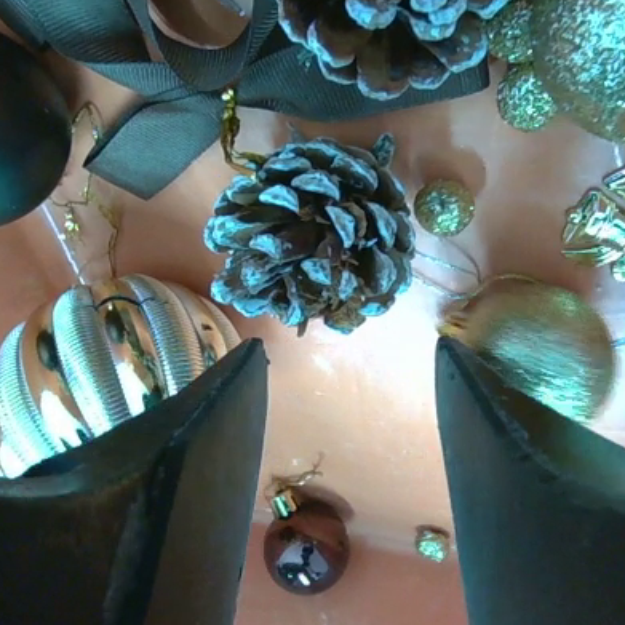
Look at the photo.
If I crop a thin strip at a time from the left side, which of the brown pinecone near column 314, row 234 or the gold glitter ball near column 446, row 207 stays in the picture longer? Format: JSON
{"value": "the gold glitter ball"}

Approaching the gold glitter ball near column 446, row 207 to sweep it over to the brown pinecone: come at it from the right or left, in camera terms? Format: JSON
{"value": "right"}

